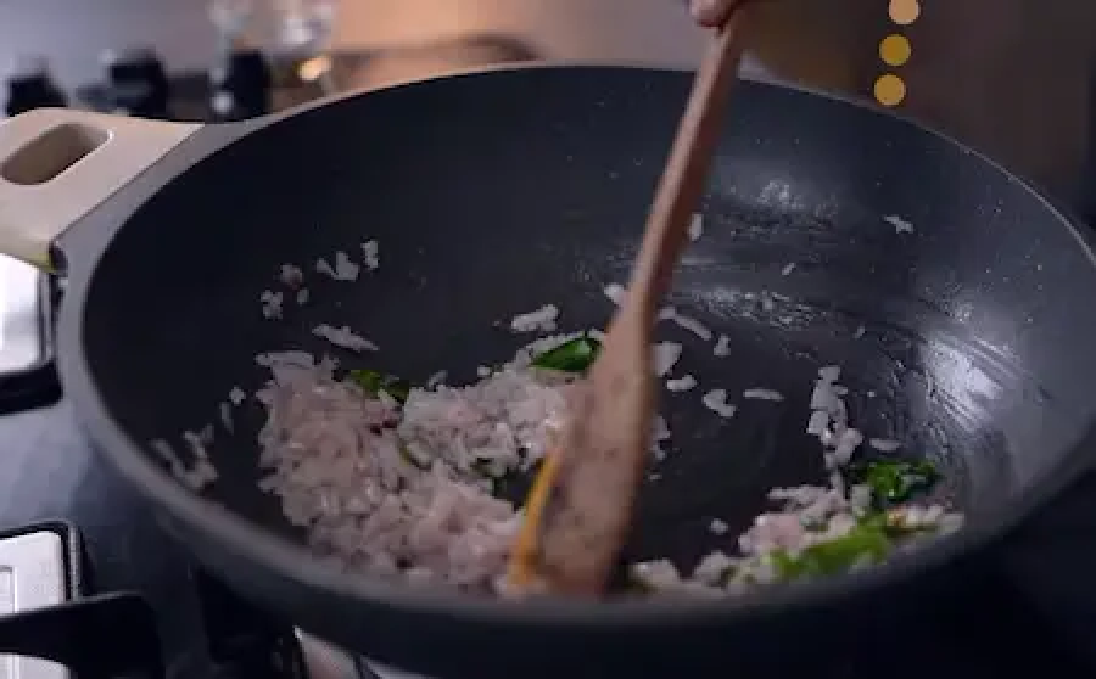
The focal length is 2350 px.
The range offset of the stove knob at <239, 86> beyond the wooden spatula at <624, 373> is 0.317 metres.
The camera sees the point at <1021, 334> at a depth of 0.970 metres.
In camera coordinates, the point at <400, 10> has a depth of 1.330 metres.
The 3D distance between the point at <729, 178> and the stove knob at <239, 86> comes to 0.286 metres.
